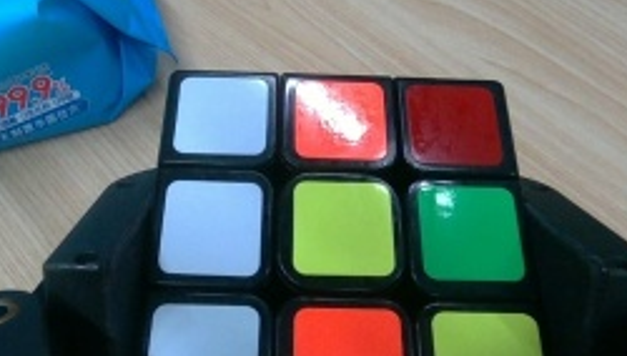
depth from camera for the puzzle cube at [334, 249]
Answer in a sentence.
That's 68 mm.
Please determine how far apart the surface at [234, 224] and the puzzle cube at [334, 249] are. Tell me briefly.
Roughly 13 mm.
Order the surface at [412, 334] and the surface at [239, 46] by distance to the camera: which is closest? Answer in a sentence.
The surface at [412, 334] is closer to the camera.
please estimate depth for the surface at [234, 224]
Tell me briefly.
Estimated at 69 mm.
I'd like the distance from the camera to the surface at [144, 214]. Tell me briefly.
Roughly 69 mm.
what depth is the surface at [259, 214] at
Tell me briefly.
Roughly 70 mm.
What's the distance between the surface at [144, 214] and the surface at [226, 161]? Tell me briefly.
roughly 13 mm
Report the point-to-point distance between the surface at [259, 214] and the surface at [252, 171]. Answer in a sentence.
That's roughly 6 mm.
